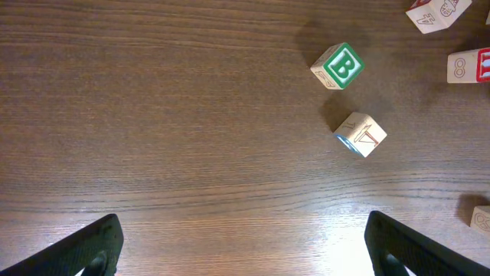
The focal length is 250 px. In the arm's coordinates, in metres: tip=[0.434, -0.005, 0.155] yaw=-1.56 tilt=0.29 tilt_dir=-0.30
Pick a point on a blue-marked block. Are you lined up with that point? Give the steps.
Blue-marked block: at (360, 134)
Where the gripper would land: (230, 143)
Error right in the image ≈ 0.122 m
Error up in the image ≈ 0.014 m
Image right, in the arm's axes = (cos(yaw), sin(yaw)) = (cos(-1.56), sin(-1.56)) = (0.011, -1.000)
Image up, in the arm's axes = (-sin(yaw), cos(yaw)) = (1.000, 0.011)
Move = error right × image right + error up × image up = 0.122 × (0.011, -1.000) + 0.014 × (1.000, 0.011) = (0.015, -0.122) m
Target = tip + move = (0.434, -0.005) + (0.015, -0.122) = (0.449, -0.127) m
Length of the move = √(0.015² + (-0.122)²) = 0.123 m
Lined up (within 0.02 m)? 0.123 ≥ 0.02, so no
